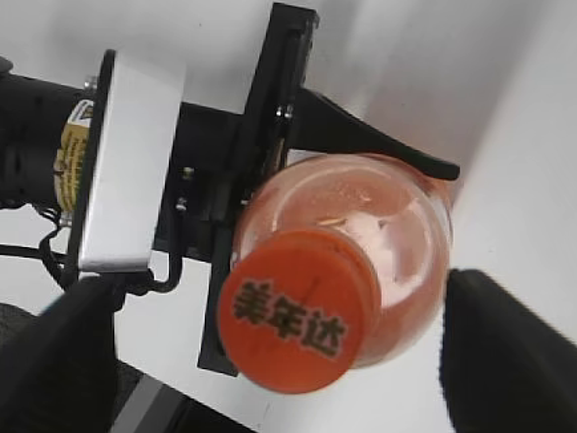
- farther item, the cap near x=298, y=316 vs the point at x=473, y=13: point at x=473, y=13
- the point at x=335, y=259 depth (from camera) (centimeters): 12.5
- straight-line distance the point at x=335, y=259 to the cap near x=298, y=316 (centimeters): 1.3
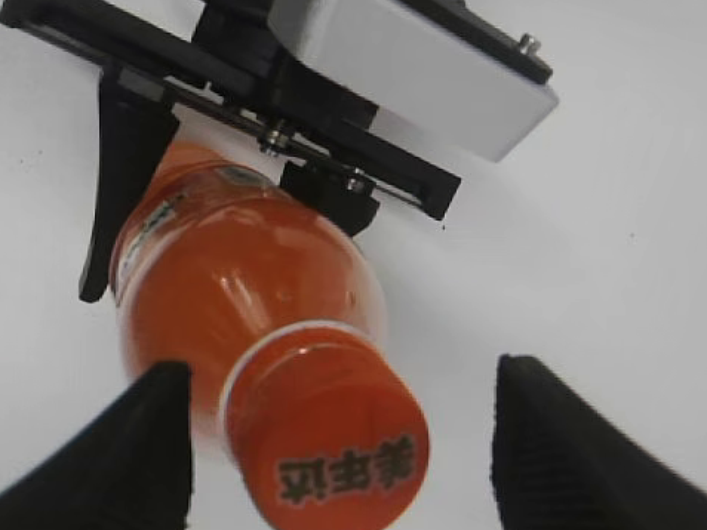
- farther item, the point at x=145, y=160 vs the cap near x=340, y=471: point at x=145, y=160
- the point at x=703, y=427 depth (from camera) (centimeters): 45.6
- straight-line distance the point at x=88, y=187 to the cap near x=340, y=471 (centimeters): 24.4
